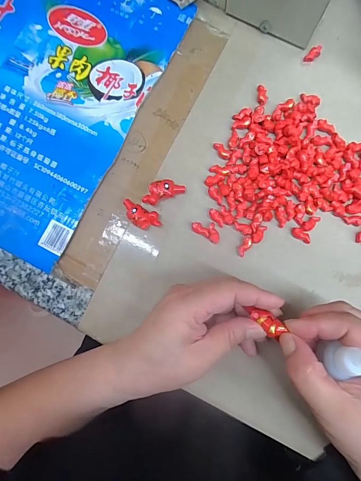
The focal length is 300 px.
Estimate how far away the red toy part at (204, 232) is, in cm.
26.3
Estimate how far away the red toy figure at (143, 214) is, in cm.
26.3
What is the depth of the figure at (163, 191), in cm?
26.6
